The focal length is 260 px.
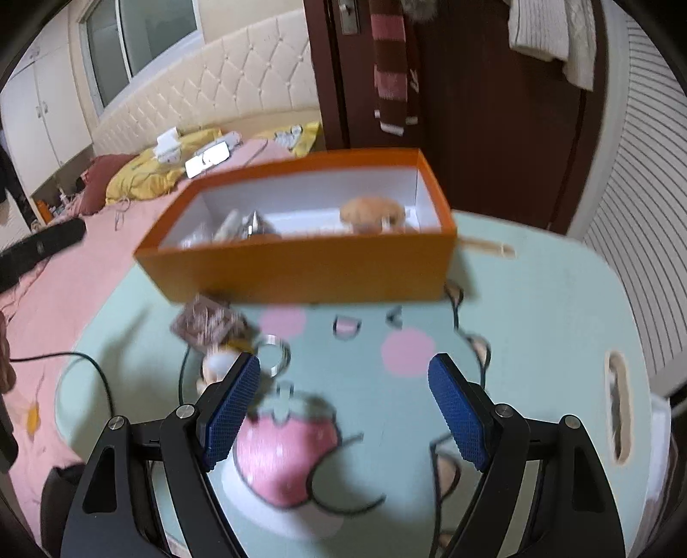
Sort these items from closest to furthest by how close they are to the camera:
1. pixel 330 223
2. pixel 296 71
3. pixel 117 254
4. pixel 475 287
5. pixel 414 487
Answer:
pixel 414 487, pixel 475 287, pixel 330 223, pixel 117 254, pixel 296 71

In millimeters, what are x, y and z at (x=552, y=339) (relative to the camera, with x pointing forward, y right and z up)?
(147, 156, -38)

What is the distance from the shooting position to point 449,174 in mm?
653

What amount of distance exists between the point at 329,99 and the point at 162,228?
626mm

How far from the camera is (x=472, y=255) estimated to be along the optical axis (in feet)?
0.689

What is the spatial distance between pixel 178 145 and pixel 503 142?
983 millimetres

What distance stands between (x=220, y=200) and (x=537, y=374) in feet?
1.079

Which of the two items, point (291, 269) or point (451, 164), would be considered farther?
point (451, 164)

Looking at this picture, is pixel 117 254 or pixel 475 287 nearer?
pixel 475 287

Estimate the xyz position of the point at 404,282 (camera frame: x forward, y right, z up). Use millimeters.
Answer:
(165, 40, 4)

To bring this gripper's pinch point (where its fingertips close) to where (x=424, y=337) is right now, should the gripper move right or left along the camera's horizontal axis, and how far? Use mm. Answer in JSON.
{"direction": "right", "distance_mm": 53}

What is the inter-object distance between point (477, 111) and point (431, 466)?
710mm

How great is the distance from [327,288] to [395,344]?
0.058 metres

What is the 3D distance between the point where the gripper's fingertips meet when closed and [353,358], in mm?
35

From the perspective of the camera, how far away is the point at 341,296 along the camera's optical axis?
18.1 centimetres

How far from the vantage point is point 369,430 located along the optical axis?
0.131m

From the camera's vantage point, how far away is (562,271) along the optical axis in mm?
185

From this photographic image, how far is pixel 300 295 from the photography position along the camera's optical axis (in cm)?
18.3

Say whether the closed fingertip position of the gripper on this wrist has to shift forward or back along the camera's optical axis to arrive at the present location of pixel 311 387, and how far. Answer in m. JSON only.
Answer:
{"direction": "forward", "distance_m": 0.023}

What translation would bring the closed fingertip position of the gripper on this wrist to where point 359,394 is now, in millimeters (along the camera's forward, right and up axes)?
(17, 9, -26)

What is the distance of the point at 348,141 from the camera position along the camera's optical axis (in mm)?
695

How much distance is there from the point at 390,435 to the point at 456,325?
8.7 cm

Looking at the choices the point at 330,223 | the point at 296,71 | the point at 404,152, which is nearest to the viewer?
the point at 404,152

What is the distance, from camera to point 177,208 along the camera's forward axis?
215mm

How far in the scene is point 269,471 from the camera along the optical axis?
0.386ft

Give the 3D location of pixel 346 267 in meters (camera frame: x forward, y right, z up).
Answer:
(0.157, 0.003, 0.012)

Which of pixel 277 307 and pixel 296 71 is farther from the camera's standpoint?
pixel 296 71
